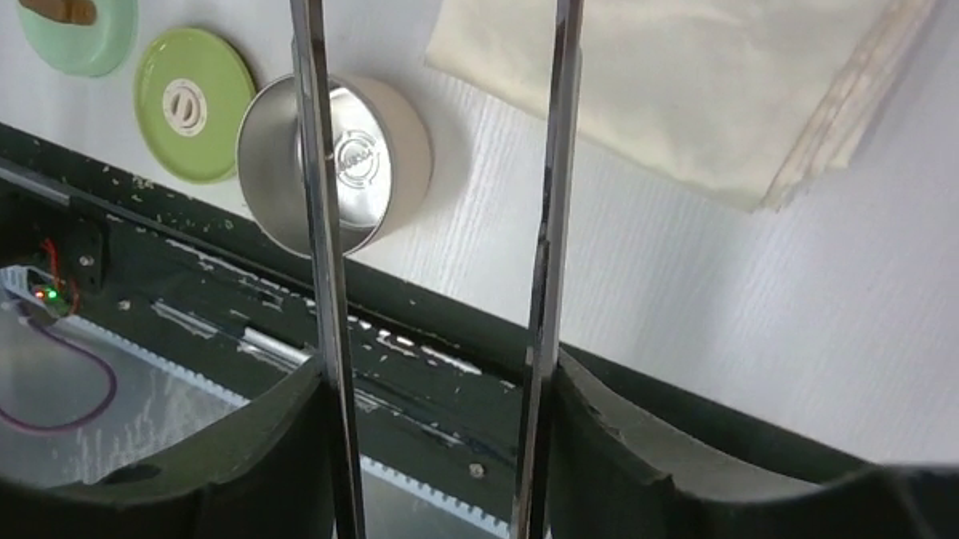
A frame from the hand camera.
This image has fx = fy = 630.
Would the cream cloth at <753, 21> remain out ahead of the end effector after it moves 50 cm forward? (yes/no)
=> no
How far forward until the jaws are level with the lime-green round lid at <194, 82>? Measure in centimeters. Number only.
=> 32.8
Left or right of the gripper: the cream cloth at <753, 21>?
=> right
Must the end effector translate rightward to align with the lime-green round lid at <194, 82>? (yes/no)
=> no
